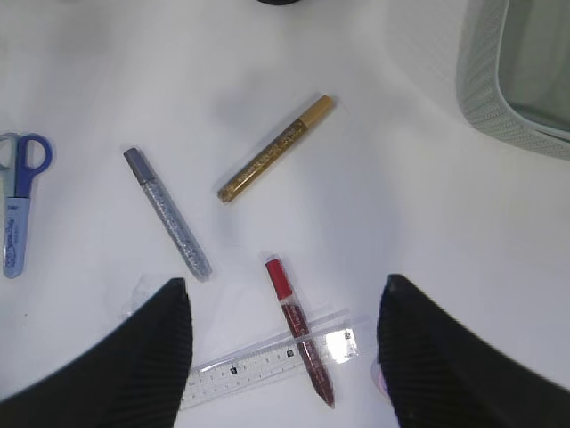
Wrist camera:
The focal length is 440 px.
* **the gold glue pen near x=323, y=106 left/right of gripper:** right
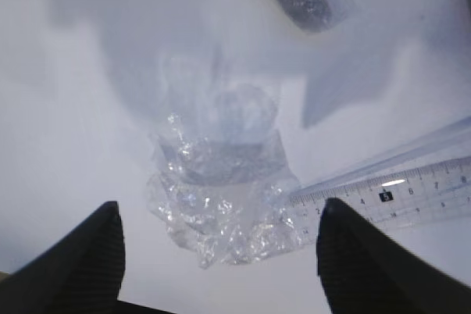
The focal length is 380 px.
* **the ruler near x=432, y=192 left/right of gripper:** right
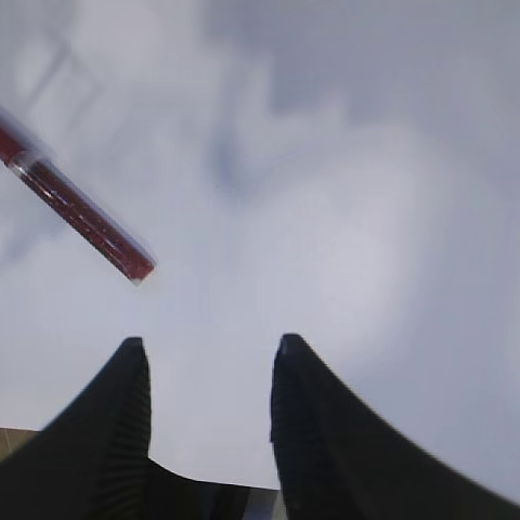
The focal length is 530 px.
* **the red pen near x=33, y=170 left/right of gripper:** left
